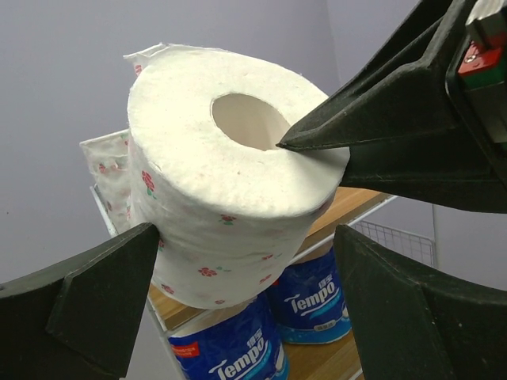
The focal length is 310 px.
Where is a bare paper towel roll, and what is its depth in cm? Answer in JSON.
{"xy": [233, 201], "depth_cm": 10.8}
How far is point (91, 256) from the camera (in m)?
0.095
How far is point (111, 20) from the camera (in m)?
0.435
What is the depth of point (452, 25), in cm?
7.4
